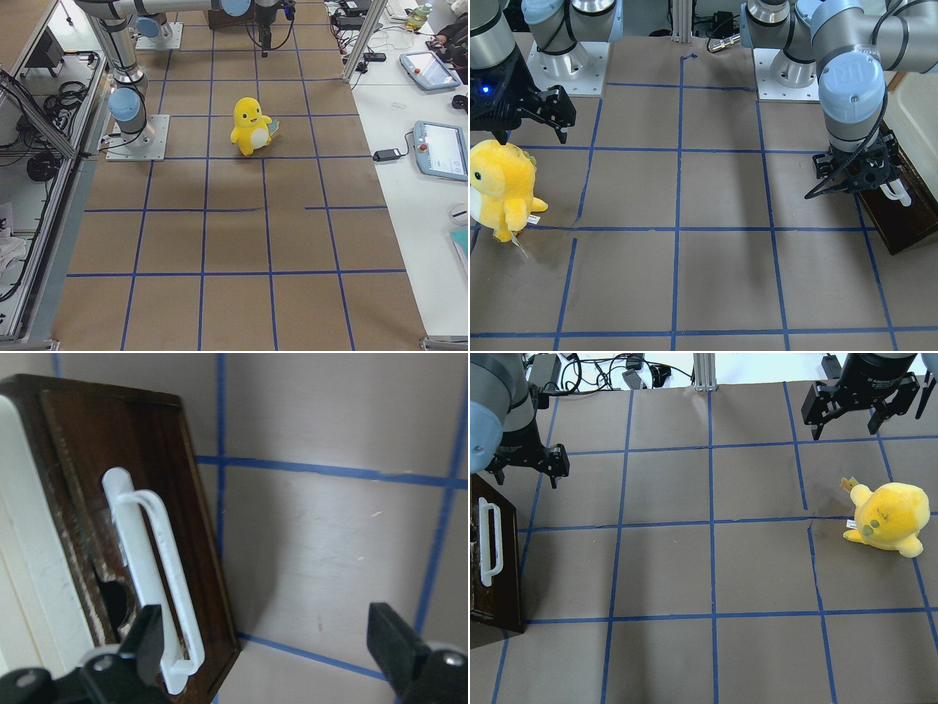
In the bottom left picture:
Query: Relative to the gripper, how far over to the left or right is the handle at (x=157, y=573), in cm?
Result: About 8.6 cm left.
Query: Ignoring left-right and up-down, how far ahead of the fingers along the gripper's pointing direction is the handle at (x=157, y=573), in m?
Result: Around 0.133 m forward.
